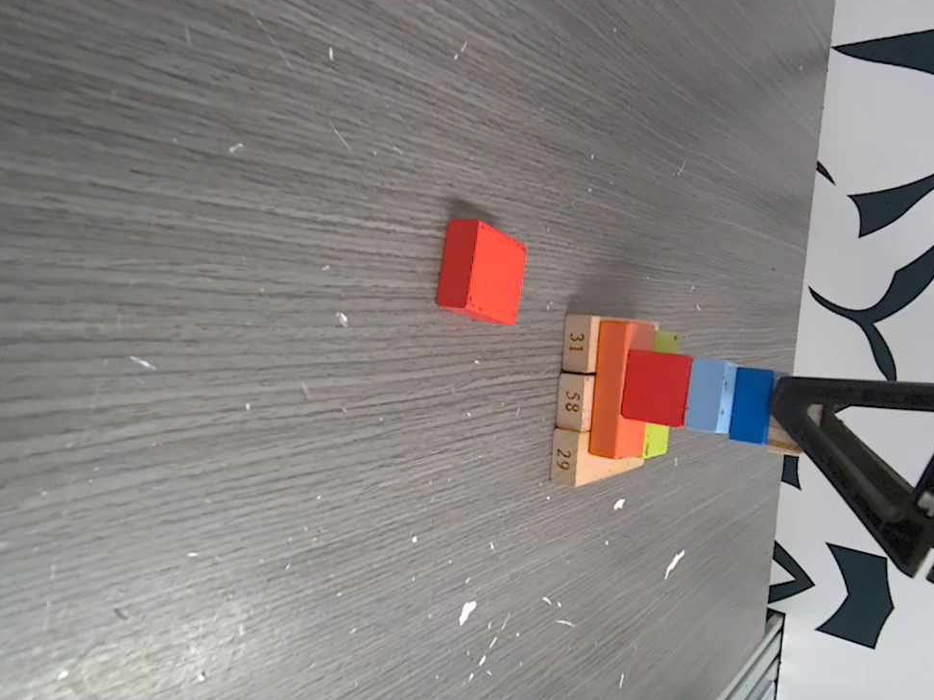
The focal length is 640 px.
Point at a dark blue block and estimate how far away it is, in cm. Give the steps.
Pixel: (753, 378)
Edges: (747, 442), (756, 370)
Size in the image = √((756 - 747)² + (442 - 370)²) = 73 px
Real size ≈ 2.9 cm
Distance = focal length · real size / size in the image = 640 · 2.9 / 73 = 25.4 cm
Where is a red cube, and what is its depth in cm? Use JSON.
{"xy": [484, 258], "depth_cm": 22.5}
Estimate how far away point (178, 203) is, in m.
0.16
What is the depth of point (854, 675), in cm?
70.5
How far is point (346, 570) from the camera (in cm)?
21.2
